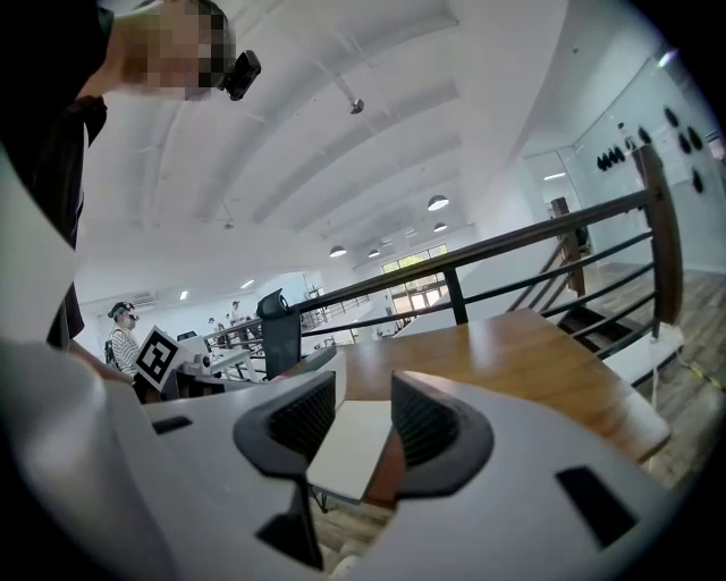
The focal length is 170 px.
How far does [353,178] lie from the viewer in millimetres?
3865

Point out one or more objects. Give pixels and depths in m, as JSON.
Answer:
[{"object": "notebook", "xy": [354, 437], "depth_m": 0.245}]

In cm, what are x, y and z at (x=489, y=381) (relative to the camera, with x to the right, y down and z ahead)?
(25.0, 18.5, 26.6)

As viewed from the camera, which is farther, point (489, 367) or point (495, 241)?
point (495, 241)

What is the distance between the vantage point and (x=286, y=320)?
992mm

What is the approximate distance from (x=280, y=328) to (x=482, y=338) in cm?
105.9

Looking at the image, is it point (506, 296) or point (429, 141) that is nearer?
point (506, 296)

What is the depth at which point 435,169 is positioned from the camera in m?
3.897

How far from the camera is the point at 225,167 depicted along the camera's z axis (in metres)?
2.124

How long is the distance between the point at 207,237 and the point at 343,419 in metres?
5.269

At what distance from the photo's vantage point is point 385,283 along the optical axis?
2.826 ft

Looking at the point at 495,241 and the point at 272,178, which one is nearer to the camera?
the point at 495,241

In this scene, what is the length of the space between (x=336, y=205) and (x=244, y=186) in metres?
2.472

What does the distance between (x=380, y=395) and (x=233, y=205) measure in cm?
462.5

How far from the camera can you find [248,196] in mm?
3183

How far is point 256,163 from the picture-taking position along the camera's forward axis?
2.463 m

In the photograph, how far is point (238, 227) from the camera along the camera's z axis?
12.778ft

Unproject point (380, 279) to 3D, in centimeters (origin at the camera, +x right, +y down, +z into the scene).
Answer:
(9.4, -4.1, 86.7)
